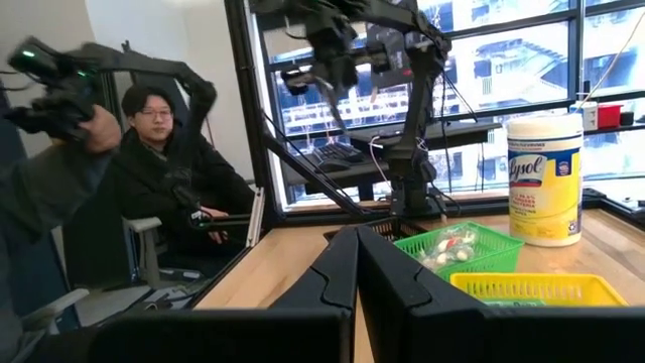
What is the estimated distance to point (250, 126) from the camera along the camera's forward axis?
0.789m

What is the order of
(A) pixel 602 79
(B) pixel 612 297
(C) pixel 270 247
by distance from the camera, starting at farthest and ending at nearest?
(A) pixel 602 79, (C) pixel 270 247, (B) pixel 612 297

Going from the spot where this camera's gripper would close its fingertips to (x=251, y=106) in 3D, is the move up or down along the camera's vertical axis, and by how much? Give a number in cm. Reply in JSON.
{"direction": "up", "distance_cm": 19.9}

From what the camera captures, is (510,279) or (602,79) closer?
(510,279)

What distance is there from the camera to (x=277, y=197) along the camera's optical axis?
83.8 centimetres

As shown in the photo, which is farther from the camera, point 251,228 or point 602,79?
point 602,79

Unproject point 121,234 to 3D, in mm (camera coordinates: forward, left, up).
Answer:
(2474, 1579, -395)

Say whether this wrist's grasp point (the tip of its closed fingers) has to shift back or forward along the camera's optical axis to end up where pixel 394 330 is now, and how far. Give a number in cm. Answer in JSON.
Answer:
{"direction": "back", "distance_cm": 4.4}

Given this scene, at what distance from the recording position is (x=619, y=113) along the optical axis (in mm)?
1902

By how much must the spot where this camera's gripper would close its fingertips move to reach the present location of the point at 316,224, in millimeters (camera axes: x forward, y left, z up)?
(707, 41, -85)

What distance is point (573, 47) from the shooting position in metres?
3.130

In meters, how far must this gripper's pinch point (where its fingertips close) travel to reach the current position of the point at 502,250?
0.412

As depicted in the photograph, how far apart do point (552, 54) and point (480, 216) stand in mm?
3346

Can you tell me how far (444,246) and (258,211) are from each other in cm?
50.0

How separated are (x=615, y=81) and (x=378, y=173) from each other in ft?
11.024

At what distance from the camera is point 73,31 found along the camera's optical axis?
2.529m

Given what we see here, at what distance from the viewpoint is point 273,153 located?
0.822 m

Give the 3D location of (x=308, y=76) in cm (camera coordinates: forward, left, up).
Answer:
(52.0, 3.2, 16.9)

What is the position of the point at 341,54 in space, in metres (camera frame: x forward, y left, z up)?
(0.504, -0.018, 0.196)

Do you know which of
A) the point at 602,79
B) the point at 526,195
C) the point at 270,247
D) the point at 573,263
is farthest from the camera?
the point at 602,79

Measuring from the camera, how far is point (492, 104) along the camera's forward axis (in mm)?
3382

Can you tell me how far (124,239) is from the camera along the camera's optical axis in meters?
2.471

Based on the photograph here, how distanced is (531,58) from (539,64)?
0.305 feet

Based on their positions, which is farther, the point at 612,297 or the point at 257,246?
the point at 257,246

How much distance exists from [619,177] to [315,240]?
3.657m

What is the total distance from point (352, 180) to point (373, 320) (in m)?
1.029

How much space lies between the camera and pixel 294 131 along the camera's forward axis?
3.616 metres
